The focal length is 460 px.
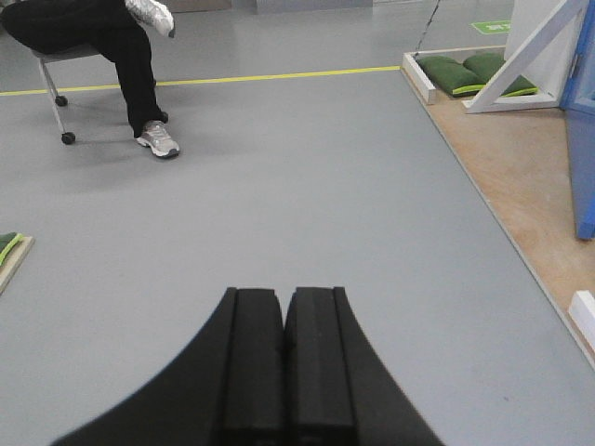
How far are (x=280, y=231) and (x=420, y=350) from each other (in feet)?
1.980

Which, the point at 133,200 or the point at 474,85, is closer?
the point at 133,200

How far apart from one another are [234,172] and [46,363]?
967mm

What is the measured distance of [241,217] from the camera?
1.631 metres

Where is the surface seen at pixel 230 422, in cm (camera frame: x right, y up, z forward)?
(-1.1, -4.3, 9.3)

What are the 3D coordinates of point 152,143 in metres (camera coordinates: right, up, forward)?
(-0.581, 0.270, 2.010)

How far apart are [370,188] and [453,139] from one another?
49.0 cm

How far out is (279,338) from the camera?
12.2 centimetres

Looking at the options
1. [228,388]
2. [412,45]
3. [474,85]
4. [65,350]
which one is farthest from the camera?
[412,45]

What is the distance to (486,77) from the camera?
90.81 inches

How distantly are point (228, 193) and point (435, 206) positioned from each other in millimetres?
755

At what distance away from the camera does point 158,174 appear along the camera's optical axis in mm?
1914

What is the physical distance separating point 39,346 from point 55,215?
628 millimetres

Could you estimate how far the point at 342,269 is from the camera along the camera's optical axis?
54.64 inches

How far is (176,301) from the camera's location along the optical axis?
4.368ft

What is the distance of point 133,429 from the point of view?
0.083 meters

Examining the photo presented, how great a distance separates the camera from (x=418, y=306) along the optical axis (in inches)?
49.52

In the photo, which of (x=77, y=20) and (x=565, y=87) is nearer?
(x=77, y=20)

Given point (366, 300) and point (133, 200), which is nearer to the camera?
point (366, 300)

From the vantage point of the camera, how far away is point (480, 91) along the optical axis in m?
2.104

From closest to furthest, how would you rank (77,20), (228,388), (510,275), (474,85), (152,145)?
(228,388) → (510,275) → (77,20) → (152,145) → (474,85)

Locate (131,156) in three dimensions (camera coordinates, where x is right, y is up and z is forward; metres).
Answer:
(-0.686, 0.217, 2.051)

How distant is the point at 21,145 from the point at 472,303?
207.6 cm
